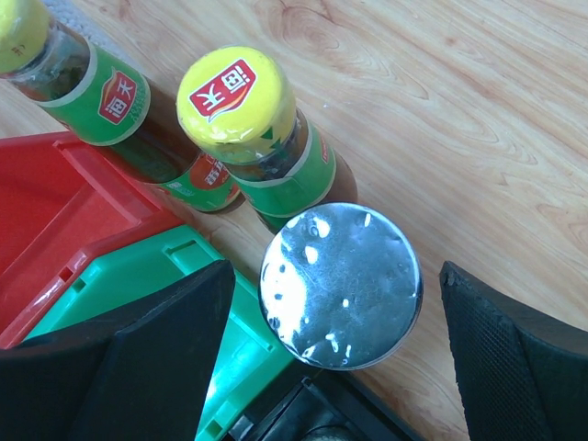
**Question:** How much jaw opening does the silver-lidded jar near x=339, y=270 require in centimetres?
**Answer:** 6

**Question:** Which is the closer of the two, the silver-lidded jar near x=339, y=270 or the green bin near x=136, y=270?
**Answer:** silver-lidded jar

